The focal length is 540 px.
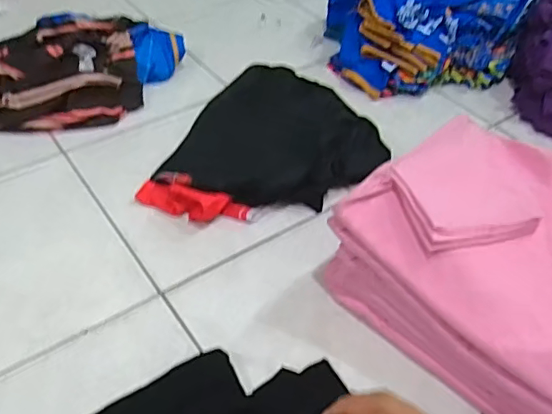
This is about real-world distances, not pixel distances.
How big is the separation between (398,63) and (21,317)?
3.132 ft

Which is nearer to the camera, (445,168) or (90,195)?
(445,168)

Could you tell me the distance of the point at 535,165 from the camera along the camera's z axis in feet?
2.79

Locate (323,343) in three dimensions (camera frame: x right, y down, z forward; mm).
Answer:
(67, 194, 774)

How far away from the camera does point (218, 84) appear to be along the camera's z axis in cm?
128.2

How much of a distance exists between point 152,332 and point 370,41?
0.87m

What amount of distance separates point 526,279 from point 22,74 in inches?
40.84

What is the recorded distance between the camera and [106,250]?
2.918 feet

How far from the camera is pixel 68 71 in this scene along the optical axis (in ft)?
3.83

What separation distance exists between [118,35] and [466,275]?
961 millimetres

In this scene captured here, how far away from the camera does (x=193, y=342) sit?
76.2cm

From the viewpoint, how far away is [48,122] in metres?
1.10

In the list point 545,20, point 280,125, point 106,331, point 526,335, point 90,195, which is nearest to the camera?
point 526,335

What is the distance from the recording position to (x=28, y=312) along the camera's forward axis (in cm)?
79.3

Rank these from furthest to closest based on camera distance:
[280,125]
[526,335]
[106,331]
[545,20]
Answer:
[545,20]
[280,125]
[106,331]
[526,335]

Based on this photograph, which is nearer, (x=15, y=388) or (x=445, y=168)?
(x=15, y=388)

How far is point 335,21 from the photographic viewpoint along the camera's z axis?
1464mm

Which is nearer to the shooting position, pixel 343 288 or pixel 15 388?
pixel 15 388

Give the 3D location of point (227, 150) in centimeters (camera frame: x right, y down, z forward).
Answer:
(-9.3, -10.8, 103.0)

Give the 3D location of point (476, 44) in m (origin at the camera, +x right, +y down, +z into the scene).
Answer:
(0.467, -0.379, 1.290)

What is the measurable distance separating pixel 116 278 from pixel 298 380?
1.077 feet

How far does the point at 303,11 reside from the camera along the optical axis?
1595mm

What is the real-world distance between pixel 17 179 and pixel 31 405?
46.4cm
